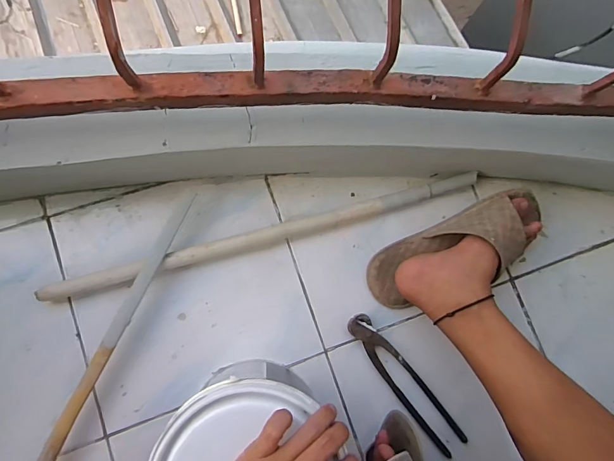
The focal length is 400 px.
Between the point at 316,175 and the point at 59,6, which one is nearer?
the point at 316,175

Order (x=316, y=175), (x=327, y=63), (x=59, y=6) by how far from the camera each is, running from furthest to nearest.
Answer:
(x=59, y=6)
(x=316, y=175)
(x=327, y=63)

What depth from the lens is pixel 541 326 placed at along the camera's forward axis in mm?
608

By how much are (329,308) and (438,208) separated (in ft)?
0.739

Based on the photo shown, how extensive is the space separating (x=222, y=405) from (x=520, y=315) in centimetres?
46.9

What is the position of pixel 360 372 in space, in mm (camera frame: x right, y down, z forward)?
(75, 200, 569)

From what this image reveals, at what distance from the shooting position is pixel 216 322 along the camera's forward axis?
0.561m

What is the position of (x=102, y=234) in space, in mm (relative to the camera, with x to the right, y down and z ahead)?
(-278, 6, 551)

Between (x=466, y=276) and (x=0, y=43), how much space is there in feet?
6.836

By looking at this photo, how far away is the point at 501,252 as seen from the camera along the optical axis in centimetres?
52.5

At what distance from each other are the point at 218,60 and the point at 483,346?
1.570 ft

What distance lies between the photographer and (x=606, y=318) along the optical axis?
64.1 centimetres

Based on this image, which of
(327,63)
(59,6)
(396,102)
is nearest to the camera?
(396,102)

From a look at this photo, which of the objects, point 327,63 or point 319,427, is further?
point 327,63

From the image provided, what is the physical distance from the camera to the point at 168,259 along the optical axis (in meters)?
0.535

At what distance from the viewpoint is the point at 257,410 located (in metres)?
0.368

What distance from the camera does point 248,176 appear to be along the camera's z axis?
0.593 metres

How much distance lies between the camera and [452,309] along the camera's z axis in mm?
507

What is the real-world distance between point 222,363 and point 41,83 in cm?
39.6

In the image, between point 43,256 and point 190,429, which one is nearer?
point 190,429

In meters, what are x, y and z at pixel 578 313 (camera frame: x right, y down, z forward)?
(0.421, 0.128, 0.629)

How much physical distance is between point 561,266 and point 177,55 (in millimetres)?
646

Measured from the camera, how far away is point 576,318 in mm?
626
